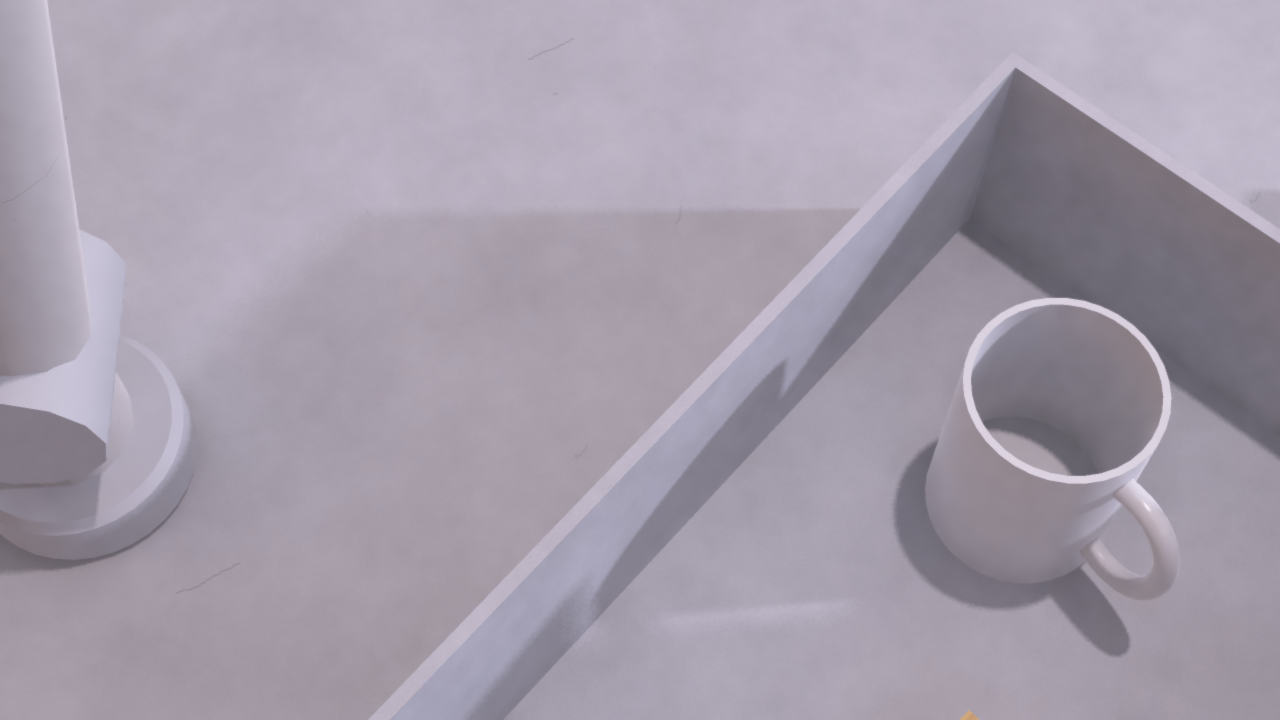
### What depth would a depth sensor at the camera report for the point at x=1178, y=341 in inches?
32.2in.

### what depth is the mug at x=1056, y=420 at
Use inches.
31.8in.

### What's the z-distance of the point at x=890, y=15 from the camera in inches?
36.3in.

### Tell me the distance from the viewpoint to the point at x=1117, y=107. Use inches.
35.3in.

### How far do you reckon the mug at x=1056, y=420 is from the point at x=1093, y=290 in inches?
2.7in.

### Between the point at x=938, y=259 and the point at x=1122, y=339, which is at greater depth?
The point at x=938, y=259.

